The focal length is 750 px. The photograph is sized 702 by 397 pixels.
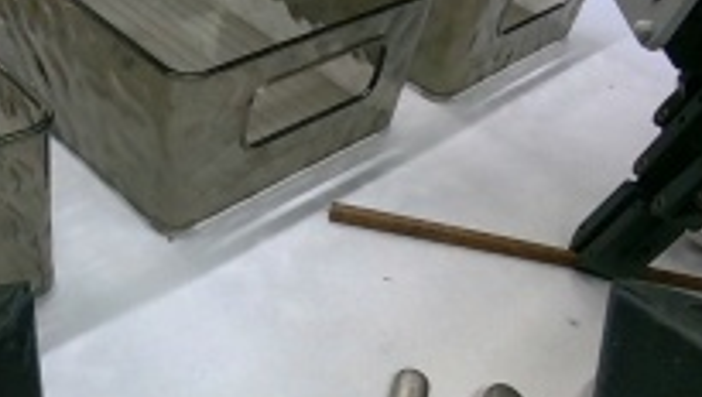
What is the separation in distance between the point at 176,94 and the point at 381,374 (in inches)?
4.90

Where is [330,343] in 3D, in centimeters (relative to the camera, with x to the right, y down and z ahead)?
(-0.8, 5.5, 27.8)

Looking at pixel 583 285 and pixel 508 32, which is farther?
pixel 508 32

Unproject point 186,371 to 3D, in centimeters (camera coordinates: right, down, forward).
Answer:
(-5.8, 6.1, 25.2)

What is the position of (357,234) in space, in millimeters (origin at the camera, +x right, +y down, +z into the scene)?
(2, 16, 327)

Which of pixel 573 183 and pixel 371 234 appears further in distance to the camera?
pixel 573 183

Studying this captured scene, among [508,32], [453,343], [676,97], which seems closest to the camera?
[453,343]

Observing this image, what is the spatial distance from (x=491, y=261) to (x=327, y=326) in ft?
0.292

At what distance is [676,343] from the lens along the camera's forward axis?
3.40 inches

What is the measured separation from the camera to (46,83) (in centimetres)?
31.5

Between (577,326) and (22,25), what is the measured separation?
0.265 m

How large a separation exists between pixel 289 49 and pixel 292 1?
0.450ft

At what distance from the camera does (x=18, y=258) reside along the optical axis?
0.784 feet

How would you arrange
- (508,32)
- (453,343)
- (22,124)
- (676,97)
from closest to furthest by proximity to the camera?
(22,124) < (453,343) < (676,97) < (508,32)

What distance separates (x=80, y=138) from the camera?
1.021ft

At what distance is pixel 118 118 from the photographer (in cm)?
28.6

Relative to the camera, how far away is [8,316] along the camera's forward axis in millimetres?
82

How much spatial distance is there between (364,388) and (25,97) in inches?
5.99

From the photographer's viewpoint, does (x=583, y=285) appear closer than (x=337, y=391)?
No

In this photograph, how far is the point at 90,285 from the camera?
0.886 feet

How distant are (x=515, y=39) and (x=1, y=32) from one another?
27.8 centimetres

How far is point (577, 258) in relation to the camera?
1.114 feet

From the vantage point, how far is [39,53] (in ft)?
1.009
